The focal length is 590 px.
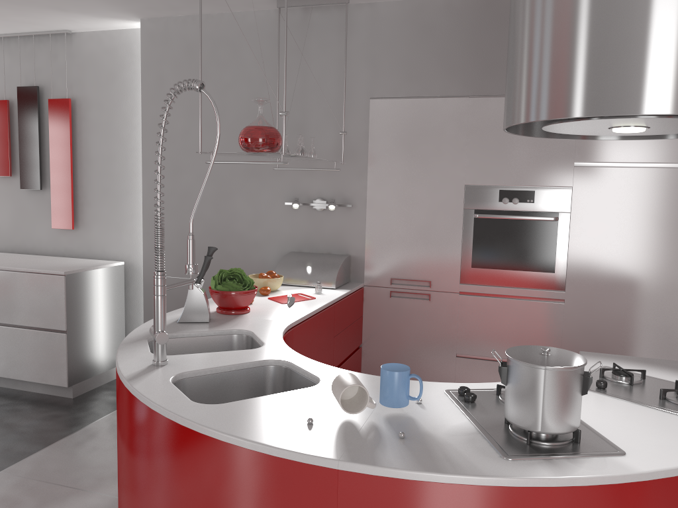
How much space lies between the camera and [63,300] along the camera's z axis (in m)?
3.89

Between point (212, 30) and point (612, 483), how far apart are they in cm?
358

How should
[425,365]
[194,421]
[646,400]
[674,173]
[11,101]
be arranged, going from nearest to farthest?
[194,421] < [646,400] < [674,173] < [425,365] < [11,101]

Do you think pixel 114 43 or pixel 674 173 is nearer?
pixel 674 173

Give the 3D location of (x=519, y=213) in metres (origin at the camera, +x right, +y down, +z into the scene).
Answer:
(1.05, -0.24, 3.42)

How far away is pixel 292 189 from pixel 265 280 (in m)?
0.80

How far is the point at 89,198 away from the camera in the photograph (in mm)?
4567

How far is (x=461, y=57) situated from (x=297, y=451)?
2.76 metres

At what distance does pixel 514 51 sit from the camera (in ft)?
4.99

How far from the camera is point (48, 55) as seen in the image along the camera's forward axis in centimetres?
455

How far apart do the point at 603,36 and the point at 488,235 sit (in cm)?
225

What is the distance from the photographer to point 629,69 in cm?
126

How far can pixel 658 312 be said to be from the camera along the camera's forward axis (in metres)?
3.25

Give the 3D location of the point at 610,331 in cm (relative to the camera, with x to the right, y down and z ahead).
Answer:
(154, 44, 333)

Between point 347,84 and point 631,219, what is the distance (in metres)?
1.83

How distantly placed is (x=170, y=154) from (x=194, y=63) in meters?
0.63

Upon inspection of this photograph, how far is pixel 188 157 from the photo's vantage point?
404cm

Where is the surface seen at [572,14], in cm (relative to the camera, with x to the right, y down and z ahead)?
(53, -54, 133)

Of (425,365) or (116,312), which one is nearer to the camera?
(425,365)

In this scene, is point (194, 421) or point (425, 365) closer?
point (194, 421)

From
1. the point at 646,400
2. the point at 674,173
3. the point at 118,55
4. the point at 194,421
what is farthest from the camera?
the point at 118,55

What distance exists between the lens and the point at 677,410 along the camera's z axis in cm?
164

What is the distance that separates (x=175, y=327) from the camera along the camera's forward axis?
2.45m
